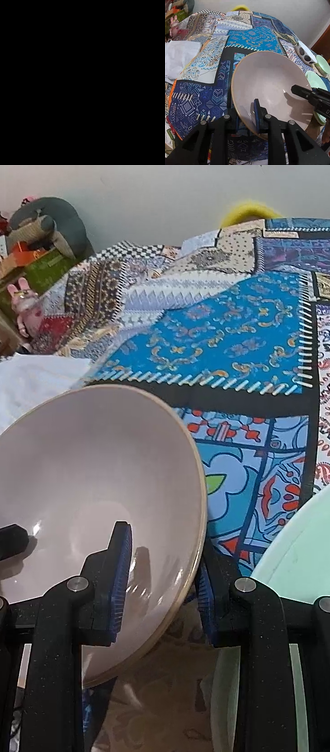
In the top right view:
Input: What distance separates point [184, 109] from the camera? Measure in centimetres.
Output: 10.8
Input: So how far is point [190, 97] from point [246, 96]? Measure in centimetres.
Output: 11.1
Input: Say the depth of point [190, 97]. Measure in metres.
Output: 0.120
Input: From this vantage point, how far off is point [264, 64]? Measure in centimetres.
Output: 14.9
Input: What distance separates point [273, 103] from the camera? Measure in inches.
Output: 5.6
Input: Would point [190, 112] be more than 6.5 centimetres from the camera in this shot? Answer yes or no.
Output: yes
